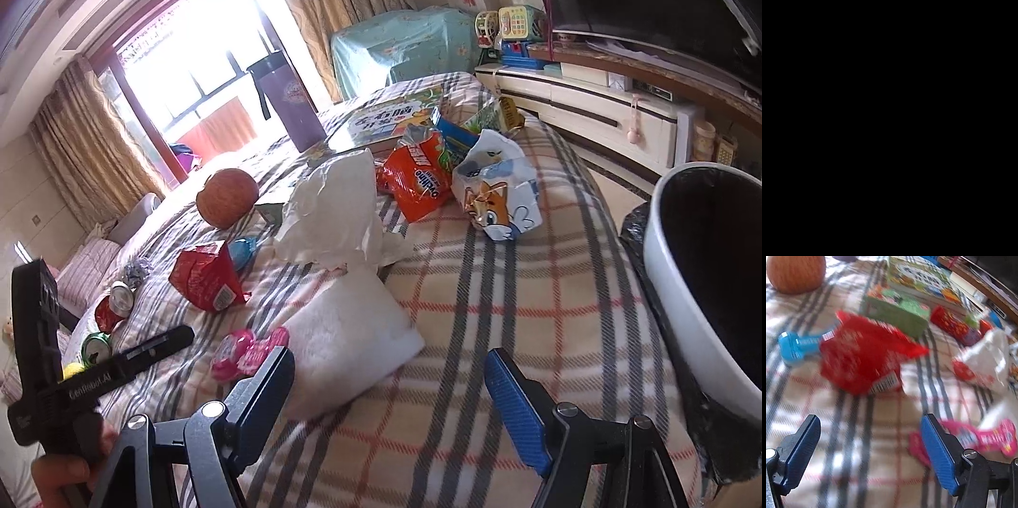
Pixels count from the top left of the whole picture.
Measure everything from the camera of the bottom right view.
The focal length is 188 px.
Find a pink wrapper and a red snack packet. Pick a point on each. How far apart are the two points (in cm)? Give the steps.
Pink wrapper: at (984, 437), depth ≈ 13.3 cm
Red snack packet: at (861, 357), depth ≈ 12.9 cm
Gap in the image plane ≈ 12.4 cm
Depth gap = 13.3 - 12.9 = 0.4 cm
Distance = sqrt(gap in the image plane^2 + depth gap^2) = sqrt(12.4^2 + 0.4^2) = 12.4 cm
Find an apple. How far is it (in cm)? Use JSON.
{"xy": [795, 266], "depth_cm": 21.0}
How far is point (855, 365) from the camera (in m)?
0.130
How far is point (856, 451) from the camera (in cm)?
12.9
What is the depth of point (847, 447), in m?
0.130
